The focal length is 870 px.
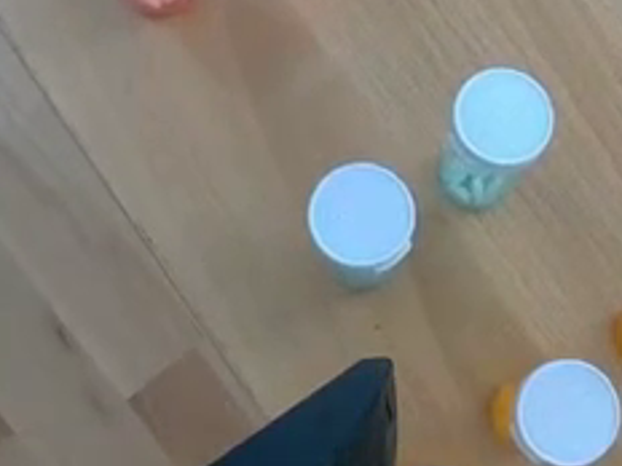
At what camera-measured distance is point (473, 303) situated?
0.271 m

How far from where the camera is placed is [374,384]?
0.315 feet

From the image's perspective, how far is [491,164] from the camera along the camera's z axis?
0.218 metres

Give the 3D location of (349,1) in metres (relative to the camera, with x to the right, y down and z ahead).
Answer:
(0.014, -0.076, 0.291)

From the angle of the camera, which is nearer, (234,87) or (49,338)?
(234,87)

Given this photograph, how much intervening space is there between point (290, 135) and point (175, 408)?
17.8 cm

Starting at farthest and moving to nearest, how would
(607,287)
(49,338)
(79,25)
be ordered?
(49,338), (79,25), (607,287)

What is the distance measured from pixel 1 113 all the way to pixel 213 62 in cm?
18.7

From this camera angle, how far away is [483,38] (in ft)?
0.941

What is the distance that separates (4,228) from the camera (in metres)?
0.431

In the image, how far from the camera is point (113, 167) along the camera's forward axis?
28.5cm

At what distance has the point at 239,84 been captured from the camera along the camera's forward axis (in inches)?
11.33

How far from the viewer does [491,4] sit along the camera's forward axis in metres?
0.289

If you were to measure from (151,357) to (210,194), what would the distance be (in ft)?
0.513

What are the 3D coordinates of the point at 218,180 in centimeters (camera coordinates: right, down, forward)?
(-2.7, -1.6, 28.3)

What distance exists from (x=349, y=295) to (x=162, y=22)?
106mm

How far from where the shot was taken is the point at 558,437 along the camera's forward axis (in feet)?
0.668

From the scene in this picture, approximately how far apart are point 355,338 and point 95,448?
0.610 ft

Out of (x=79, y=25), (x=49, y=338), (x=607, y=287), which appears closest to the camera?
(x=607, y=287)

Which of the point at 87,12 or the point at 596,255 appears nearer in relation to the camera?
the point at 596,255

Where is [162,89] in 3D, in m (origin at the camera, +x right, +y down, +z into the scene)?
(-0.044, -0.045, 0.289)

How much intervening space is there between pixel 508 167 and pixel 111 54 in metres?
0.138
